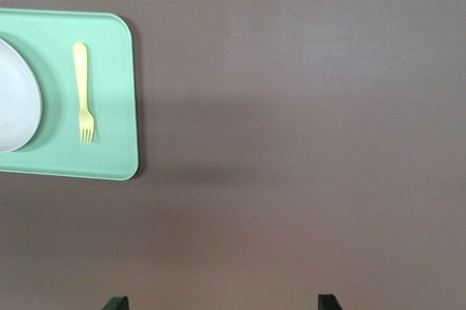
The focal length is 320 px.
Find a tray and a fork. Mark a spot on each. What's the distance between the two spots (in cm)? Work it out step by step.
Tray: pixel (43, 36), depth ≈ 50.2 cm
Fork: pixel (86, 119), depth ≈ 53.8 cm
Offset in the image plane ≈ 13.4 cm
Depth offset = 53.8 - 50.2 = 3.6 cm
Total distance = √(offset in the image plane² + depth offset²) = √(13.4² + 3.6²) = 13.9 cm
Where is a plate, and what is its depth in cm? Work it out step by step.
Location: (8, 87)
Edges: (9, 45), (9, 150)
Size in the image = 150 - 45 = 105 px
Physical size ≈ 17.6 cm
Distance from the camera = focal length × physical size / size in the image = 320 × 17.6 / 105 = 53.6 cm
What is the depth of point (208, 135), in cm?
53.3
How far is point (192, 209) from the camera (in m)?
0.579
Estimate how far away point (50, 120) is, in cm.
54.5
